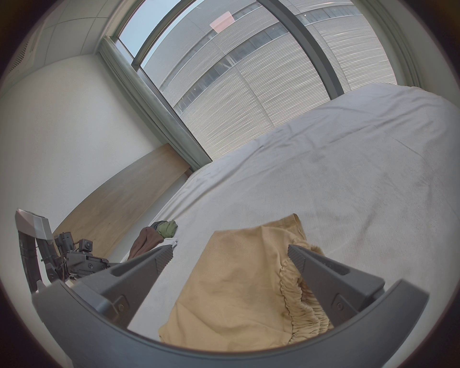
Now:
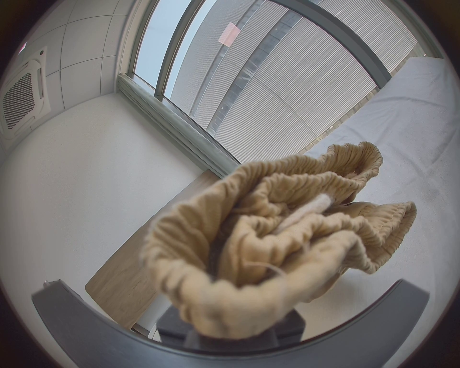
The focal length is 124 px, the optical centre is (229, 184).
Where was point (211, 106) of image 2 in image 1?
[182, 85]
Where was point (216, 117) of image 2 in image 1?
[187, 98]
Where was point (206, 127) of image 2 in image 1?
[174, 105]
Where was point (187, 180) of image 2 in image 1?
[146, 149]
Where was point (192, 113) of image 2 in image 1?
[163, 88]
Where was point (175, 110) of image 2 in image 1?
[147, 82]
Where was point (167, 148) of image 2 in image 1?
[132, 117]
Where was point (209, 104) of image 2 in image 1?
[180, 83]
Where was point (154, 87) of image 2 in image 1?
[133, 56]
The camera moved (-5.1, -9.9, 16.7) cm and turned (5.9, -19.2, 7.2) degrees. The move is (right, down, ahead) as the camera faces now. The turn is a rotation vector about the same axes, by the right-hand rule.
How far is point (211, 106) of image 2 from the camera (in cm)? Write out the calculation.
In image 1: (182, 85)
Lens distortion: too large to triangulate
Depth: about 108.8 cm
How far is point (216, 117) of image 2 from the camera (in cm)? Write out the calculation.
In image 1: (187, 98)
Lens distortion: too large to triangulate
Depth: about 113.0 cm
